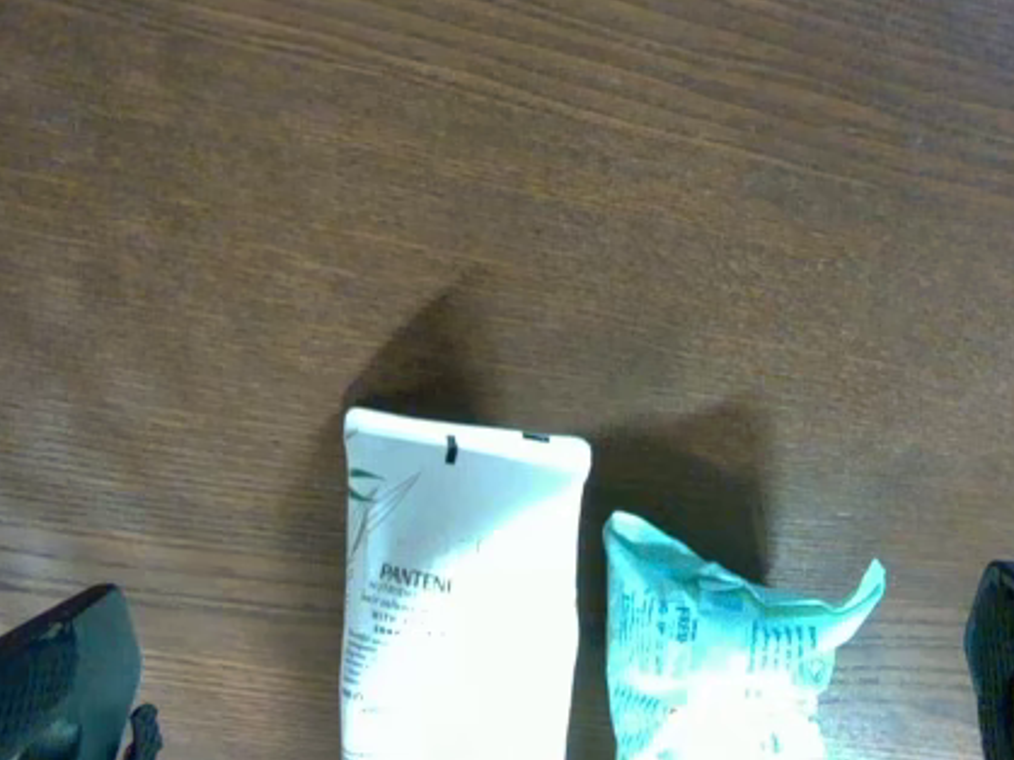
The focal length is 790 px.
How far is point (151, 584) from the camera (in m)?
0.230
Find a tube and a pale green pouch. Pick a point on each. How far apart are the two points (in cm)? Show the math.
Tube: at (465, 490), depth: about 20.4 cm
Pale green pouch: at (722, 645), depth: about 20.3 cm
Gap in the image plane: about 7.8 cm
Depth gap = 20.4 - 20.3 = 0.1 cm
Total distance = sqrt(gap in the image plane^2 + depth gap^2) = sqrt(7.8^2 + 0.1^2) = 7.8 cm
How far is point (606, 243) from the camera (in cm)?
23.3
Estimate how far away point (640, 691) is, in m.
0.216
